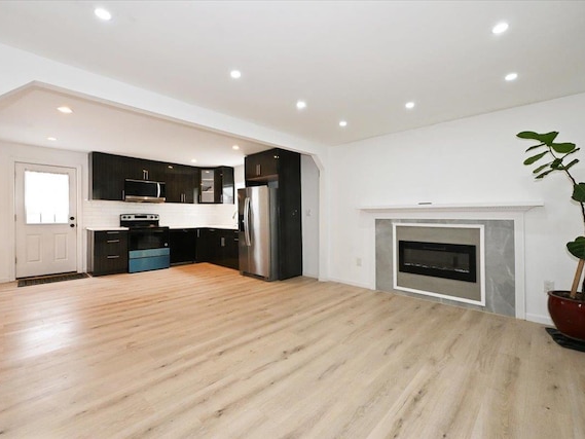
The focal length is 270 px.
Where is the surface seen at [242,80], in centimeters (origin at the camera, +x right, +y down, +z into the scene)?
(-47, -131, 252)

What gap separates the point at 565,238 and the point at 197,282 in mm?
5240

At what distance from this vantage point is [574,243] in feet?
8.00

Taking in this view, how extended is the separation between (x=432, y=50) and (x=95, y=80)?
290cm

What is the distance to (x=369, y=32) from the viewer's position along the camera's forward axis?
1839 millimetres

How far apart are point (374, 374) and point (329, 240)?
9.86 ft

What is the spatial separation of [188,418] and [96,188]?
5.45m

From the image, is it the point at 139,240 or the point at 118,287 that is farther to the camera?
the point at 139,240

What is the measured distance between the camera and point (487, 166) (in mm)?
3309

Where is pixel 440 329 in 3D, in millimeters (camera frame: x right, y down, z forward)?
(1581, 1174, 2791)

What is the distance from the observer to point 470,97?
2844 mm

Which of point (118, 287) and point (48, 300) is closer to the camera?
point (48, 300)

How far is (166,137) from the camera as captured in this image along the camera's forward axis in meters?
4.32

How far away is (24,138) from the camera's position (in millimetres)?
4608

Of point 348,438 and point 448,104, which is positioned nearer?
point 348,438

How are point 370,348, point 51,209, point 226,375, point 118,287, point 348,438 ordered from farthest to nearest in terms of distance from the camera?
point 51,209
point 118,287
point 370,348
point 226,375
point 348,438

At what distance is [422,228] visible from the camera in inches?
152

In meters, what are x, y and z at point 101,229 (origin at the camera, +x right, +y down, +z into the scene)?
(-3.79, 0.21, 5.35)

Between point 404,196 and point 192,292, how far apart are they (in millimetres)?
3628

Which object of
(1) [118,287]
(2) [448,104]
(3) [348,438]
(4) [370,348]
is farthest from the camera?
(1) [118,287]

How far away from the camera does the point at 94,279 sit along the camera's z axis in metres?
5.10

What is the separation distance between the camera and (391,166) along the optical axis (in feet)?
13.6

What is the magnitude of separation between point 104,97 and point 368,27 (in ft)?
7.76
